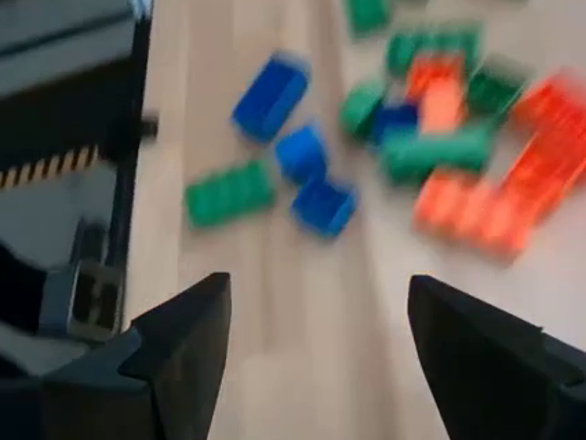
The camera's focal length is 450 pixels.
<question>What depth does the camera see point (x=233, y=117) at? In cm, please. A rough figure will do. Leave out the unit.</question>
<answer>34</answer>
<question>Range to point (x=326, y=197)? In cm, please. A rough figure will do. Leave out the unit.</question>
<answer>29</answer>
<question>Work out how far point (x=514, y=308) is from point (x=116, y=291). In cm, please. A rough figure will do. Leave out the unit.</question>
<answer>26</answer>
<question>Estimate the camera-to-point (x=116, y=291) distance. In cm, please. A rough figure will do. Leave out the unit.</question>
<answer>32</answer>
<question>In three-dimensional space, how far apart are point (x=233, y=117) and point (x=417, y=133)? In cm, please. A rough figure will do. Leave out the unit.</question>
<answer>14</answer>
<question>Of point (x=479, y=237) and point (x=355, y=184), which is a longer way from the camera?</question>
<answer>point (x=355, y=184)</answer>
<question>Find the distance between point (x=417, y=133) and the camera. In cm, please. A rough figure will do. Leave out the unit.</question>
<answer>28</answer>
